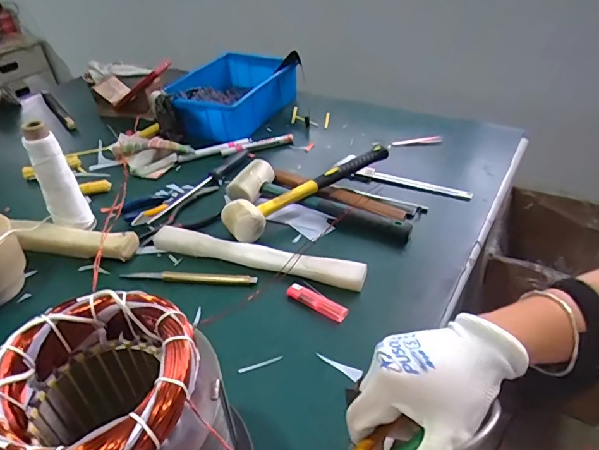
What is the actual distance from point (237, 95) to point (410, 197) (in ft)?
1.86

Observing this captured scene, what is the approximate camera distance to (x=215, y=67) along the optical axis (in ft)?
3.49

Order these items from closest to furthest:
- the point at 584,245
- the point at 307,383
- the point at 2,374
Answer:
1. the point at 2,374
2. the point at 307,383
3. the point at 584,245

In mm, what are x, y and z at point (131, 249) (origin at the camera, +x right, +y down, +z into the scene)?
(-232, 34, 615)

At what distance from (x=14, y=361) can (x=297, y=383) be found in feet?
0.85

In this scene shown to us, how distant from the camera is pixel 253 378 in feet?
1.52

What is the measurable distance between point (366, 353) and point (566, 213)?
41.70 inches

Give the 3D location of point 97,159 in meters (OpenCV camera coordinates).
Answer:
(-0.397, -0.129, 0.874)

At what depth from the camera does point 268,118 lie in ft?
3.19

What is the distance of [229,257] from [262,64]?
0.61 metres

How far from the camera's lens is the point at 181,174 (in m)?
0.82

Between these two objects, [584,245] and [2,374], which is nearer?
[2,374]

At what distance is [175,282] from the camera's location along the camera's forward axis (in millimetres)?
579

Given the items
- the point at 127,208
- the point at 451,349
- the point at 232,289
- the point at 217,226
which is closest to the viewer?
the point at 451,349

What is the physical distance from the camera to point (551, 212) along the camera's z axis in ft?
4.17

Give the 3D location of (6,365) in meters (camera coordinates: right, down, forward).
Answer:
(-0.186, 0.089, 0.281)

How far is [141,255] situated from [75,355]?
317 mm

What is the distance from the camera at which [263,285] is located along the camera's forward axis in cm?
56.2

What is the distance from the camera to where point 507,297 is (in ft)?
3.51

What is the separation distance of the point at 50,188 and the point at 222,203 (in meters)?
0.25

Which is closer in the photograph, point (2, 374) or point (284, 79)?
point (2, 374)

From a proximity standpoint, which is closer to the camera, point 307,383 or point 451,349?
point 451,349

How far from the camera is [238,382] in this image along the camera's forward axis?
460mm
